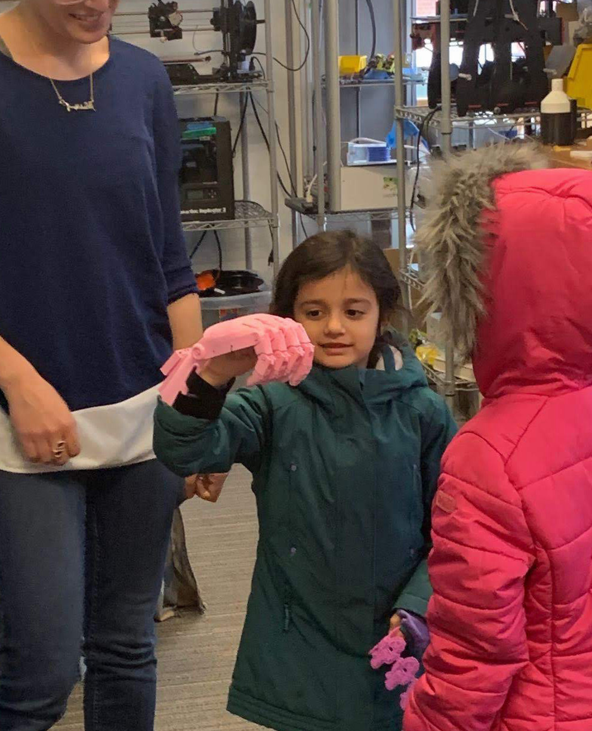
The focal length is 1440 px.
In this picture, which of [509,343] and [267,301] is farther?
[267,301]

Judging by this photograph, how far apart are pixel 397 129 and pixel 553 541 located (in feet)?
11.9

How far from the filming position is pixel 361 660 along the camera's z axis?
1872 mm

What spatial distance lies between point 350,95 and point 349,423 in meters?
4.02

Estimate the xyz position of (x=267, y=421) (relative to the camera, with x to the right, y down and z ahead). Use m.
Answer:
(-0.04, 0.07, 1.91)

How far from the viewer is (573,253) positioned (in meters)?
1.50

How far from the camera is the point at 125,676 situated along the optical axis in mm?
2026

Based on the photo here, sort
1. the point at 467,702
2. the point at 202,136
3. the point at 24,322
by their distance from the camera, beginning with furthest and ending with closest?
the point at 202,136
the point at 24,322
the point at 467,702

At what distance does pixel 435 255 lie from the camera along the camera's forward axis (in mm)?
1548

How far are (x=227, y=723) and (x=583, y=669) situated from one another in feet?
4.83

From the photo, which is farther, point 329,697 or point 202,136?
point 202,136

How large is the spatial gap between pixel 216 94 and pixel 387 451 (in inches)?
159

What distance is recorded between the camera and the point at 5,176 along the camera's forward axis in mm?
1809

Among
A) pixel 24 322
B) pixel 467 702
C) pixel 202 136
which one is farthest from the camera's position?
pixel 202 136

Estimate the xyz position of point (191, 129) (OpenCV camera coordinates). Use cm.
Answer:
(-38, -85, 530)

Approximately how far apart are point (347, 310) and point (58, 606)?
540 mm

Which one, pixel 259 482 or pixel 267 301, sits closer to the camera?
pixel 259 482

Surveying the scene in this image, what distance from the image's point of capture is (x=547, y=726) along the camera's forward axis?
154cm

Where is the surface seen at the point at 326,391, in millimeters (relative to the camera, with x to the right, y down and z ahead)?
(39, 34, 1891)

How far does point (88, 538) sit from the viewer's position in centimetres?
199

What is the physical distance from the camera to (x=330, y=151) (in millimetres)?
5415

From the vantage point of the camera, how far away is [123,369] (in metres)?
1.92

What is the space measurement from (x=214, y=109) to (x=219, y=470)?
4.14 metres
